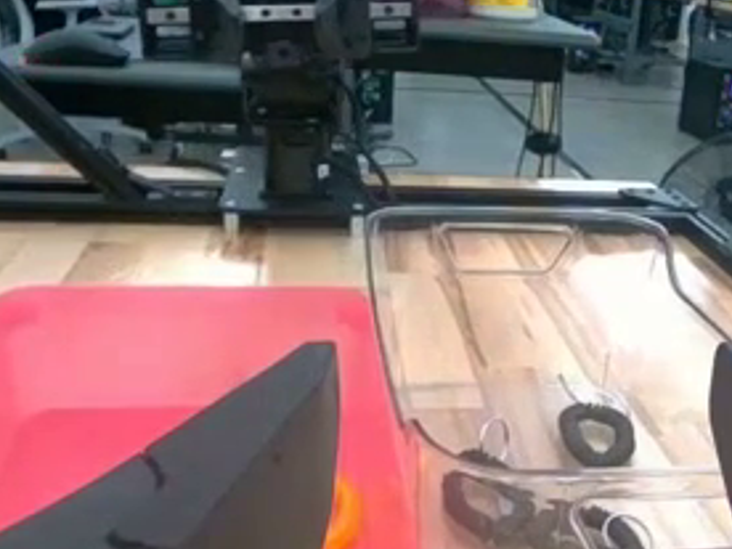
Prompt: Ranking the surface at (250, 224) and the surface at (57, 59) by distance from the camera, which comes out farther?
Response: That would be the surface at (57, 59).

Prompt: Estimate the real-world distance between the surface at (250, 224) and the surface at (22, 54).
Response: The distance is about 498 millimetres.

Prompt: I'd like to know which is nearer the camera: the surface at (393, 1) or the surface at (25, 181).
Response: The nearer one is the surface at (393, 1).

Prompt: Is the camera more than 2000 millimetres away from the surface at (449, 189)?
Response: No

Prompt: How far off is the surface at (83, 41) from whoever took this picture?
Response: 1085 millimetres, roughly.

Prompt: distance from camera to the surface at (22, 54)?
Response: Depth: 1065 millimetres.

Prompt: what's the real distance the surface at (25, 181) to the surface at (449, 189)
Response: Just about 386 millimetres.

